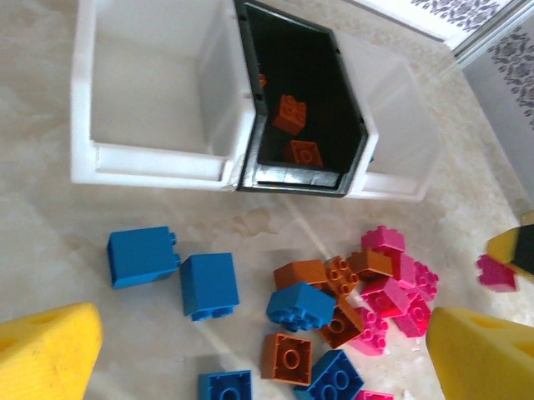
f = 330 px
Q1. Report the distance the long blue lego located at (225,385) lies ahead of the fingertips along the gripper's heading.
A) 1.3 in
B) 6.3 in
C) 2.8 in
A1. C

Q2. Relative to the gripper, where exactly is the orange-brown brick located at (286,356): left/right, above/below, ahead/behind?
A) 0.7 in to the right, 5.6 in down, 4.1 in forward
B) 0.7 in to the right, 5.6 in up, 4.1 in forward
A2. A

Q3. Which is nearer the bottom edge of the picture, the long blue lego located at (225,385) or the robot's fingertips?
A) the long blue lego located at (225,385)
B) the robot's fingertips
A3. A

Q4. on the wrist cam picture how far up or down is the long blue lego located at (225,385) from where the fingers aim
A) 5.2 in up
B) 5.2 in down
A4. B

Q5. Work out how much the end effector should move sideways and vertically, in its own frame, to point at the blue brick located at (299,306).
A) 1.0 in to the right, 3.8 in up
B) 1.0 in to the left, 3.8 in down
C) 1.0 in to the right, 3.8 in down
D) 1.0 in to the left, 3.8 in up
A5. C

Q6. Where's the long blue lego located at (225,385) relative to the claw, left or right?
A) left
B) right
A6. A

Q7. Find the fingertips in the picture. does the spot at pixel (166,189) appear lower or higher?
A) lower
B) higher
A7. B

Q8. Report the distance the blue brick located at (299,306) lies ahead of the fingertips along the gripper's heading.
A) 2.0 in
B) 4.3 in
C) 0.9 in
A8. B

